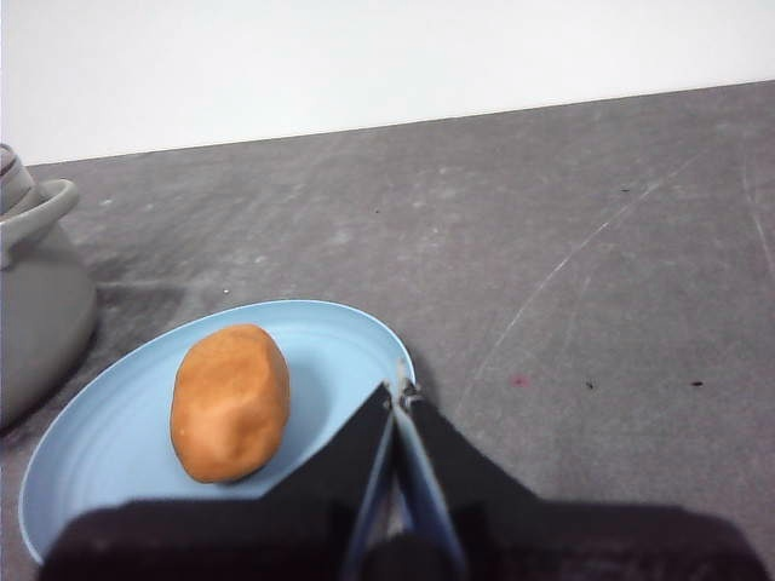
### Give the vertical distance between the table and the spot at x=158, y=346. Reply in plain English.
Its height is 2.3 centimeters.

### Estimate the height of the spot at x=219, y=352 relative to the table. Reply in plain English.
It's 6.0 centimeters up.

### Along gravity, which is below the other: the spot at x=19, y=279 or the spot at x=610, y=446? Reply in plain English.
It's the spot at x=610, y=446.

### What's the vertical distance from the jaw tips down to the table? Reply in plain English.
I'd estimate 12.5 centimeters.

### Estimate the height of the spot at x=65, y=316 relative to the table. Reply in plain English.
It's 5.1 centimeters up.

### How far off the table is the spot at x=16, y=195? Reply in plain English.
Its height is 12.5 centimeters.

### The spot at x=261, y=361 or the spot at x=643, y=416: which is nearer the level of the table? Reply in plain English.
It's the spot at x=643, y=416.

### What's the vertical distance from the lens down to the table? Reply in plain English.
It's 21.8 centimeters up.

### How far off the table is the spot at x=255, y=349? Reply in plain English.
Its height is 5.6 centimeters.

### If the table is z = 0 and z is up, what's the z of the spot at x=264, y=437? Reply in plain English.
Its height is 3.3 centimeters.

